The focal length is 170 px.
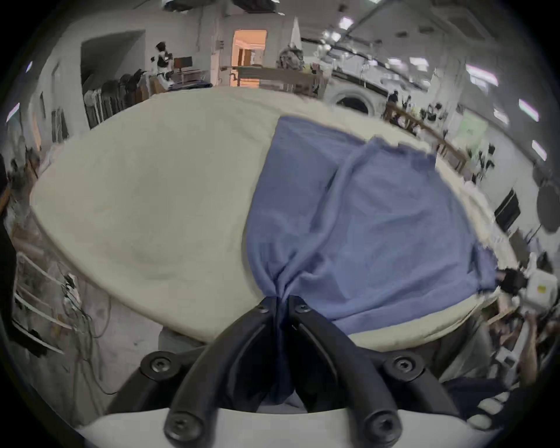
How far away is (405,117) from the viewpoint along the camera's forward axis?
114.2 centimetres

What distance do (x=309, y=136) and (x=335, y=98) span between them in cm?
137.3

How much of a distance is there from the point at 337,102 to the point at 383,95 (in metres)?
0.470

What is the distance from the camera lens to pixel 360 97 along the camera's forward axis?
1120 millimetres

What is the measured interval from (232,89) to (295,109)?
49.7 cm

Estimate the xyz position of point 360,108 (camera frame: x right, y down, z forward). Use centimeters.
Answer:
(77.0, -111.6, 121.9)

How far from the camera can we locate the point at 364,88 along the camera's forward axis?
103.5 centimetres

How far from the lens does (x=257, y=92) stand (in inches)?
26.15

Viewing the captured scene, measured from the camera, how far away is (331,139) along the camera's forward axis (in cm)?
33.8

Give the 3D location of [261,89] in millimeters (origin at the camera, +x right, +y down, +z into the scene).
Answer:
(-111, -812, 782)

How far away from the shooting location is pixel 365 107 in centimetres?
119.7

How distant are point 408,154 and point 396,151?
60 mm

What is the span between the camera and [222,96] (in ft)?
1.662

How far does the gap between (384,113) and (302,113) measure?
1.439m

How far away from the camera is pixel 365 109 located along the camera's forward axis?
47.77 inches

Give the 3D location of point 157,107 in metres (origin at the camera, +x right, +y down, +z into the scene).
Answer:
(-0.446, -0.426, 0.394)

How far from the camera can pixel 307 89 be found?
131.4cm
